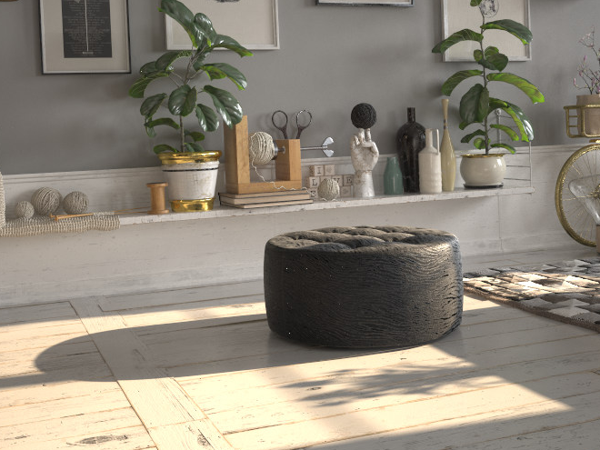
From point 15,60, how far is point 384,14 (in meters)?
1.93

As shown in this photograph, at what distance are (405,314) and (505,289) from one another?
1.00 m

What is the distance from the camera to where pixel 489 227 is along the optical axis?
4.65 m

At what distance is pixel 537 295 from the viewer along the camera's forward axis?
3393mm

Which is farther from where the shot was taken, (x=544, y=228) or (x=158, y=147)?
(x=544, y=228)

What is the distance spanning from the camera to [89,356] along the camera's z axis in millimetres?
2781

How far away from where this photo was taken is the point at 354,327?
2.70m

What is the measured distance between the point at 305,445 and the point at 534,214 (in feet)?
10.4

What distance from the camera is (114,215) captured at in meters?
3.63

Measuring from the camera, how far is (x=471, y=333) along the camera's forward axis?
2.92 metres

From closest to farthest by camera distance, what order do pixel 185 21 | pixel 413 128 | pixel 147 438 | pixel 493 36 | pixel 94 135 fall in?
pixel 147 438
pixel 185 21
pixel 94 135
pixel 413 128
pixel 493 36

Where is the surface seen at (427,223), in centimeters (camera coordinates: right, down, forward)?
(71, -1, 450)

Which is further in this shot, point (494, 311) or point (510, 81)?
point (510, 81)

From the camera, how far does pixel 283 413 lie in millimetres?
2173

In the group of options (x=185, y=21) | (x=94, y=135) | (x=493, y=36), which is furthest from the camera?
(x=493, y=36)

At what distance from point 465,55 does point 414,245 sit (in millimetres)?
2070

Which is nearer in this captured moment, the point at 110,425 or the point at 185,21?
the point at 110,425

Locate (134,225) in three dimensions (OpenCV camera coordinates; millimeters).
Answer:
(-802, -1, 3877)

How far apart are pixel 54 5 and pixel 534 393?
2666mm

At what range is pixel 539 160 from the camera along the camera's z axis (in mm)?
4744

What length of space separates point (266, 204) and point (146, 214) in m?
0.56

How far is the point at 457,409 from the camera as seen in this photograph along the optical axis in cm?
216

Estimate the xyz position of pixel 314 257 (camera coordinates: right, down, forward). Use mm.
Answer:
(46, 108, 2724)
